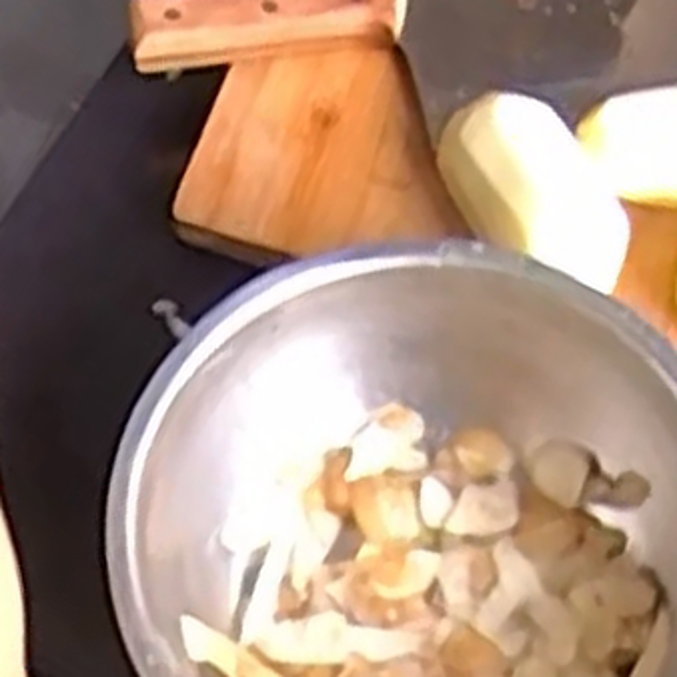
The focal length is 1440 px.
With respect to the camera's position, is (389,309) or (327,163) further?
(327,163)

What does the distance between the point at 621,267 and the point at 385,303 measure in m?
0.110

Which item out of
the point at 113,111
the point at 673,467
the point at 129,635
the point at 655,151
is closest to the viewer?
the point at 129,635

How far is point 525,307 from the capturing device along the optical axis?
0.496 metres

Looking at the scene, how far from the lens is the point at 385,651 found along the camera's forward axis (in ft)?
1.649

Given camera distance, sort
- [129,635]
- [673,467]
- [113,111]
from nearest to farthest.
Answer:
[129,635] < [673,467] < [113,111]

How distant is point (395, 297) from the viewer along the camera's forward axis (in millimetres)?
514

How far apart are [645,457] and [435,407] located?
0.079 m

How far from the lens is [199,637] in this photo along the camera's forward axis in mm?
489

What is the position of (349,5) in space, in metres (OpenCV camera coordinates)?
(0.005, -0.138, 0.592)

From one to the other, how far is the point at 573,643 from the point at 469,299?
0.122m

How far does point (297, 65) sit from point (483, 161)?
0.354ft

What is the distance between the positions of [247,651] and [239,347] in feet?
0.346

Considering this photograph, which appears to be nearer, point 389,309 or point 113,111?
point 389,309

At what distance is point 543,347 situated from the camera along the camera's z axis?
504 mm

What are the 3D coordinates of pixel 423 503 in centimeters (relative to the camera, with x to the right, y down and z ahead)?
(3.1, 6.1, 53.5)

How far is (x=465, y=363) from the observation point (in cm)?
52.1

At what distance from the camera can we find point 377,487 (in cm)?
53.0

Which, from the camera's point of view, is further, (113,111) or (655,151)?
(113,111)

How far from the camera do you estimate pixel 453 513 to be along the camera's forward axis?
1.747ft

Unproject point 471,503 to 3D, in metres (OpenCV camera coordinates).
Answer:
(0.049, 0.061, 0.535)

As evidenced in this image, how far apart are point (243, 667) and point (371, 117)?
23.2 centimetres

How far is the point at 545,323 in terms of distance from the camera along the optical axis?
49.7 centimetres
